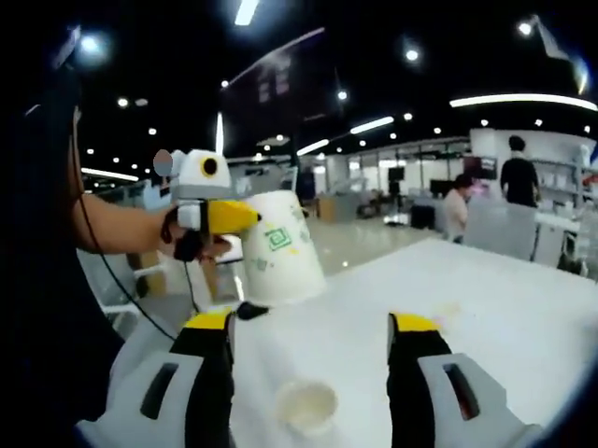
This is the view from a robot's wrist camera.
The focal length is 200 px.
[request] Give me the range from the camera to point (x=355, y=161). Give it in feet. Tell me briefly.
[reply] About 18.5 feet from the camera.
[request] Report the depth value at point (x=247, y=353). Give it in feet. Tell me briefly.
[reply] It's about 1.2 feet away.
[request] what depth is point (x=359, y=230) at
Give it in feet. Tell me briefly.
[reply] Approximately 15.3 feet.
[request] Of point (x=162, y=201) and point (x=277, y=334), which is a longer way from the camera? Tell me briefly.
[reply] Point (x=162, y=201) is more distant.
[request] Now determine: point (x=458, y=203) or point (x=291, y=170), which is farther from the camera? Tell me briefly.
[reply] Probably point (x=458, y=203).
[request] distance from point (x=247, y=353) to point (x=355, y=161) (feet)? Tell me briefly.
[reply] Straight line: 19.5 feet.
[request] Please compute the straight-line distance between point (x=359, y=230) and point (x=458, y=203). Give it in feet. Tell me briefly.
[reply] It comes to 9.9 feet.
